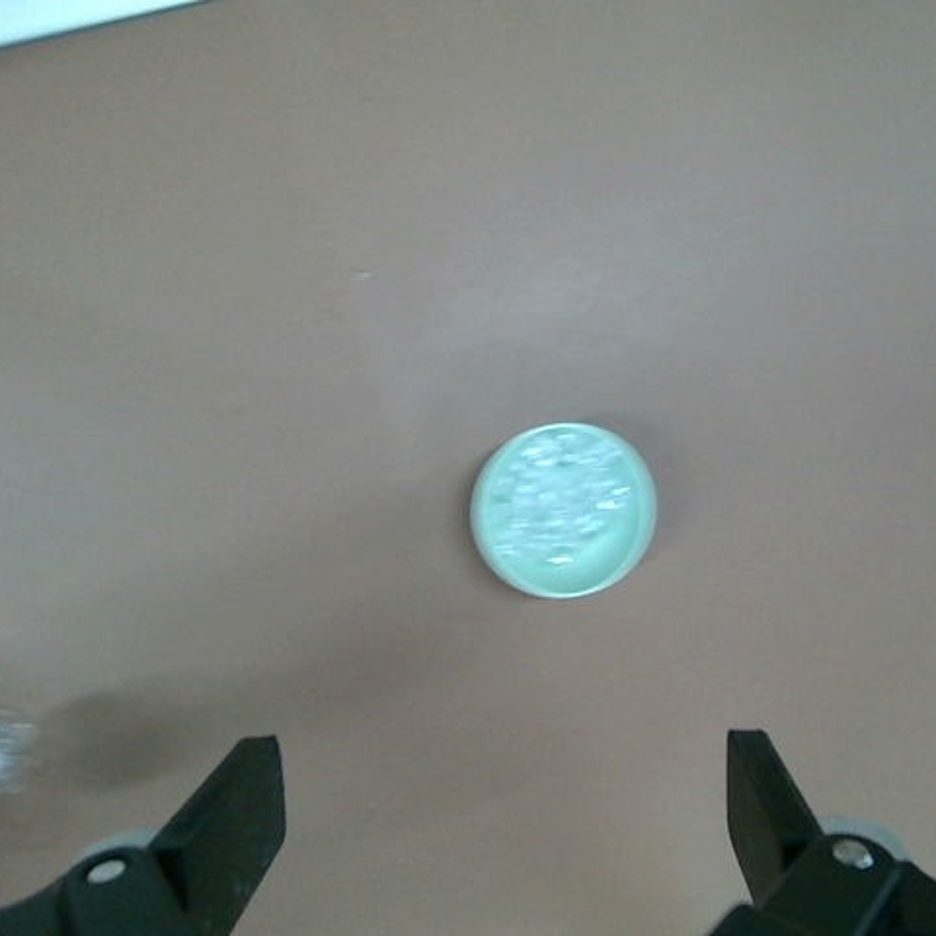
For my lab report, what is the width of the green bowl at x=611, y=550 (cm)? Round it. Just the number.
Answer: 14
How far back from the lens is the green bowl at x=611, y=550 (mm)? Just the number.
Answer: 599
